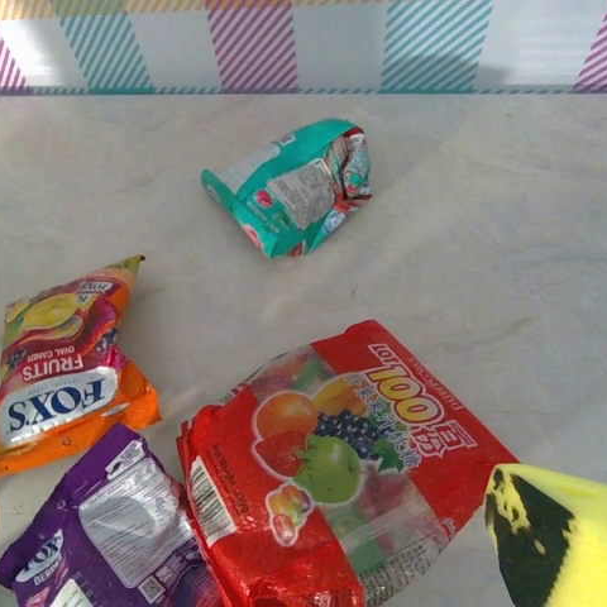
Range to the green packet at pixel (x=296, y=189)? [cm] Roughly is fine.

40 cm.

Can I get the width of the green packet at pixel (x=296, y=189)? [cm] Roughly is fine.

12 cm.

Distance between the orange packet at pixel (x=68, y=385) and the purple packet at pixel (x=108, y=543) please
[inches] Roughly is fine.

4 in.

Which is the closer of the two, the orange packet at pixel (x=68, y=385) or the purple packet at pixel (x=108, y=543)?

The purple packet.

